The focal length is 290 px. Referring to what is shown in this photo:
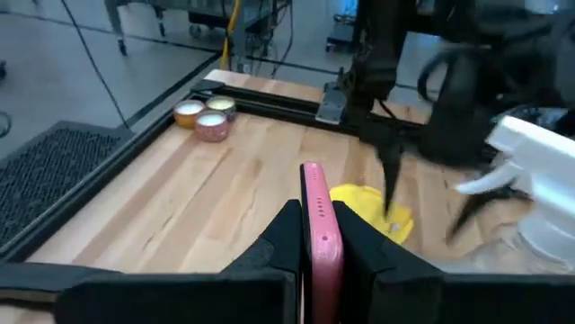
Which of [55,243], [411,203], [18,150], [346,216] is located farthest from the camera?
[18,150]

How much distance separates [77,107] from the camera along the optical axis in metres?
2.10

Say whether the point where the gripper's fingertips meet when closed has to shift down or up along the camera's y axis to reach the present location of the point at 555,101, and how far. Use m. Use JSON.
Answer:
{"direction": "up", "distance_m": 0.070}

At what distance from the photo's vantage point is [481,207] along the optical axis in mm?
298

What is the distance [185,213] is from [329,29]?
365.8cm

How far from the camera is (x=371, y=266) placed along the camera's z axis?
0.06 metres

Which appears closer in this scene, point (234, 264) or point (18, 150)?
point (234, 264)

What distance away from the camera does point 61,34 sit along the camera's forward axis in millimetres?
3092

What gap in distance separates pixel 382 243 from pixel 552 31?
0.881 feet

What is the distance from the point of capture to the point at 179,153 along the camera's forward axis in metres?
0.54

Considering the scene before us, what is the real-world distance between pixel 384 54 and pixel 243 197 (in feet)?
1.13

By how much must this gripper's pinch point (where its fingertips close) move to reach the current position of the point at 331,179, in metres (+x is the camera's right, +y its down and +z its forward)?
(0.063, 0.006, 0.400)

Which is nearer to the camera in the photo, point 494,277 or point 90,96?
point 494,277

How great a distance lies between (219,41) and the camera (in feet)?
10.54

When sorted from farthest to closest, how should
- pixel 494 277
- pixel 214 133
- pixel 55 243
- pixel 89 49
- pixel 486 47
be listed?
pixel 89 49 > pixel 214 133 > pixel 55 243 > pixel 486 47 > pixel 494 277

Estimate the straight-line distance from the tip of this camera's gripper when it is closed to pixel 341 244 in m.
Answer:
0.03

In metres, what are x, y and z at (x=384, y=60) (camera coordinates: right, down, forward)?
(0.165, -0.183, 0.510)

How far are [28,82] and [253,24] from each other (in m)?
1.91

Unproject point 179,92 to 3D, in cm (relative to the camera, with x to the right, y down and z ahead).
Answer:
(-89.8, -58.8, 235.0)

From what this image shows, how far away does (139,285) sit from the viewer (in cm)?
3.5

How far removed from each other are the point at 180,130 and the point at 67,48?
3.19 m

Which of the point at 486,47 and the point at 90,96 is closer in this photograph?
the point at 486,47

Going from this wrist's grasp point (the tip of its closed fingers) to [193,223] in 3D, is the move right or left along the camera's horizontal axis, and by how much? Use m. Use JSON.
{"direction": "left", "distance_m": 0.149}

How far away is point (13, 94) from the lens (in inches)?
84.89

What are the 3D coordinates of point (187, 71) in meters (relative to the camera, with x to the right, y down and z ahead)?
(-0.933, -0.847, 2.633)

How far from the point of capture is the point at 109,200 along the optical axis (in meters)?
0.44

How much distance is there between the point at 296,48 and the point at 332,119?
2.71 metres
